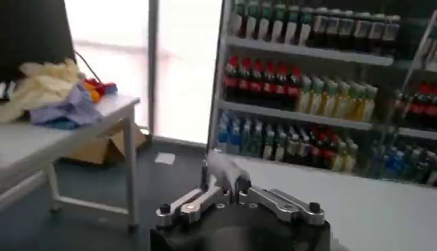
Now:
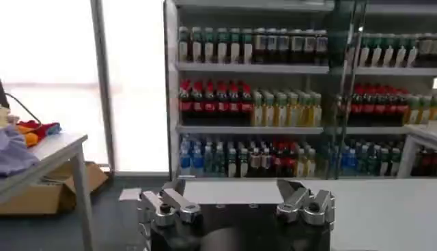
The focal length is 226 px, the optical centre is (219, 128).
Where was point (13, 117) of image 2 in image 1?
[82, 74]
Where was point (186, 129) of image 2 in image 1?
[228, 105]
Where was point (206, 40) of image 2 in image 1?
[262, 16]
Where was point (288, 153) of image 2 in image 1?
[328, 144]
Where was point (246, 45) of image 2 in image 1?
[303, 25]
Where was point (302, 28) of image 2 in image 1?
[370, 11]
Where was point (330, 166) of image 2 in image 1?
[372, 165]
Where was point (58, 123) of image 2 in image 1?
[115, 84]
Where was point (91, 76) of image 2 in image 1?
[140, 39]
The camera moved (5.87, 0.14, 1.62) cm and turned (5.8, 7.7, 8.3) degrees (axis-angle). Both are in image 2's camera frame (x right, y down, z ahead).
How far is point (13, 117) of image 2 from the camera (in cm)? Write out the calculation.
Same point in image 1: (82, 74)
Lens distortion: small
With the camera's turn undone = (82, 74) rotated by (-5.8, -7.7, -8.3) degrees = (34, 118)
Disparity in x = 34 − 13 = 21 px
Pixels from centre = 34 − 219 = -185 px
Depth = (focal length × move right − pixels from centre × move ahead) ÷ disparity = (226 × 5.87 − (-185) × 1.62) ÷ 21 = (1326.62 − (-299.7)) ÷ 21 = 1626.32 ÷ 21 = 77.4 cm
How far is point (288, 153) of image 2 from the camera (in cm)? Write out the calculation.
Same point in image 1: (328, 144)
Lens distortion: small
With the camera's turn undone = (328, 144) rotated by (-5.8, -7.7, -8.3) degrees = (296, 153)
Disparity in x = 296 − 288 = 8 px, too small to triangulate
Estimated depth ≈ 138.5 cm
